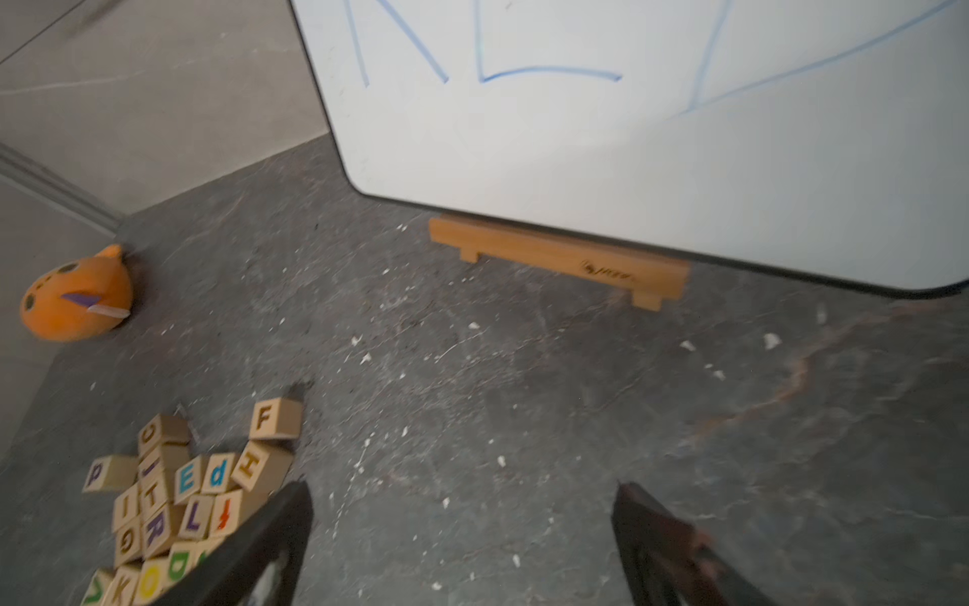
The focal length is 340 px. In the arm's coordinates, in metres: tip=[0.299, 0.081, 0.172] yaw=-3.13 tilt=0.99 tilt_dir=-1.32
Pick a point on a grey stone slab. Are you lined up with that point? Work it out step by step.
Grey stone slab: at (805, 449)
Where the gripper would land if lowered straight down: (551, 498)
Offset right in the image ~ 0.149 m
Offset up in the image ~ 0.025 m
Image right, in the arm's axes = (cos(yaw), sin(yaw)) = (cos(-3.13), sin(-3.13)) = (-1.000, -0.012)
Image up, in the arm's axes = (-sin(yaw), cos(yaw)) = (0.012, -1.000)
Move = offset right * image right + offset up * image up = 0.149 * (-1.000, -0.012) + 0.025 * (0.012, -1.000) = (-0.149, -0.027) m
Target = tip + move = (0.299, 0.081) + (-0.149, -0.027) = (0.150, 0.054) m
Distance to move = sqrt((-0.149)**2 + (-0.027)**2) = 0.151 m
Lined up (within 0.02 m)? 0.151 >= 0.02, so no
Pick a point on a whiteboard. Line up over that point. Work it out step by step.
Whiteboard: at (752, 131)
Where the gripper would land if lowered straight down: (551, 498)
Offset right in the image ~ 0.123 m
Offset up in the image ~ 0.140 m
Image right, in the arm's axes = (cos(yaw), sin(yaw)) = (cos(-3.13), sin(-3.13)) = (-1.000, -0.012)
Image up, in the arm's axes = (-sin(yaw), cos(yaw)) = (0.012, -1.000)
Move = offset right * image right + offset up * image up = 0.123 * (-1.000, -0.012) + 0.140 * (0.012, -1.000) = (-0.121, -0.141) m
Target = tip + move = (0.299, 0.081) + (-0.121, -0.141) = (0.178, -0.060) m
Distance to move = sqrt((-0.121)**2 + (-0.141)**2) = 0.186 m
Lined up before the move (within 0.02 m)? 0.186 >= 0.02, so no
